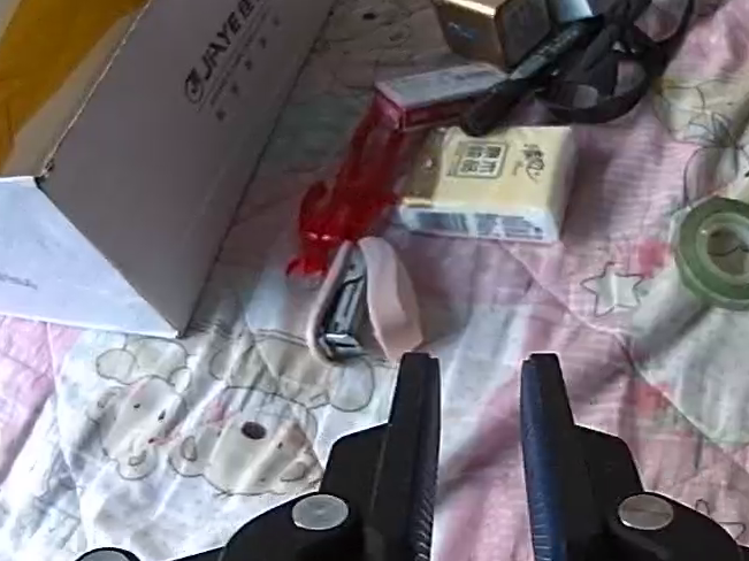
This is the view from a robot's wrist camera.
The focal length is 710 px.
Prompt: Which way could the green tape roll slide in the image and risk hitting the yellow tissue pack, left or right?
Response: Left

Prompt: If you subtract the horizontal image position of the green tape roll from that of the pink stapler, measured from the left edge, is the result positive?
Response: No

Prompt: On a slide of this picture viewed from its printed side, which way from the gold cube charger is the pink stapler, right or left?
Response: Left

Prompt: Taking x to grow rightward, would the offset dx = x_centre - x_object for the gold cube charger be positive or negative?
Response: Negative

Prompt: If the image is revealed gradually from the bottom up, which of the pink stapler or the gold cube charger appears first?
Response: The pink stapler

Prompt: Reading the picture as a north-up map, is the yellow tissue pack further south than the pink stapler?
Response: No

